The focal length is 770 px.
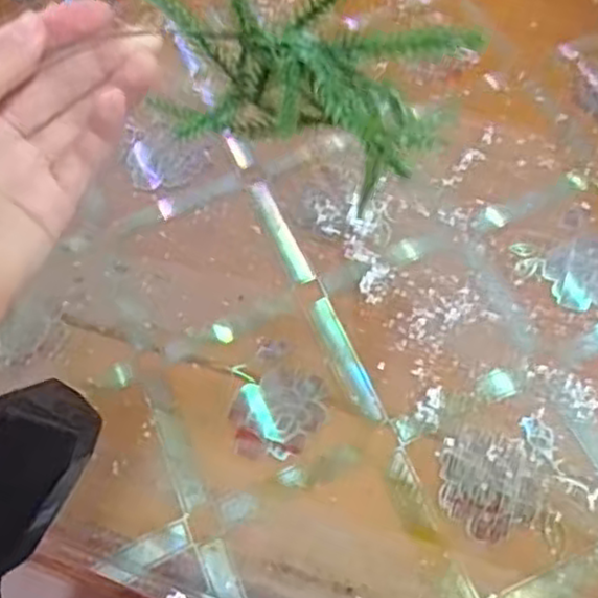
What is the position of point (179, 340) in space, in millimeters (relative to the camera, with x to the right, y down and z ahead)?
(-56, 19, 358)

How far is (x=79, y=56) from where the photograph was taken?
0.906 feet

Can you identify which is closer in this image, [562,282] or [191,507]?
[191,507]

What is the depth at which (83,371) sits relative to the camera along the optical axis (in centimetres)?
34.9

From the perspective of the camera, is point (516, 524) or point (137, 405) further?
point (137, 405)

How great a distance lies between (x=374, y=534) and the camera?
1.003 ft

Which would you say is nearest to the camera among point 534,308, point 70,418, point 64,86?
point 70,418

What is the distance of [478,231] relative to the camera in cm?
38.2

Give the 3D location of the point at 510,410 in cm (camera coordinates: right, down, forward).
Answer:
(9.1, 4.8, 32.9)

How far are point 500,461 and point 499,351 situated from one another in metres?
0.052

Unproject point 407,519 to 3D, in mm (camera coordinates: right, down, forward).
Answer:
(44, 90, 309)

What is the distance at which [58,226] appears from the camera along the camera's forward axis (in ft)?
0.911

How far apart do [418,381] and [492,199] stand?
11.2cm

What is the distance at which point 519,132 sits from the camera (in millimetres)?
415

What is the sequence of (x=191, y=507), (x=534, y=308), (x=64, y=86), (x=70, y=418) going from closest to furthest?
(x=70, y=418)
(x=64, y=86)
(x=191, y=507)
(x=534, y=308)

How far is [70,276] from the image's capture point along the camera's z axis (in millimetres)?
380

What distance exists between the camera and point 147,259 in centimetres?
38.2

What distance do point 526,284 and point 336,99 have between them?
149mm

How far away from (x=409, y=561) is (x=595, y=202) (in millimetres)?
205

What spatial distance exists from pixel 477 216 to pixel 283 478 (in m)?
0.164

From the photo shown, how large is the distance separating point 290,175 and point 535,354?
0.156 meters

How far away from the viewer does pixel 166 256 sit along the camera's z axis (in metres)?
0.383

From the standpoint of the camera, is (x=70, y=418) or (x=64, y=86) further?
(x=64, y=86)
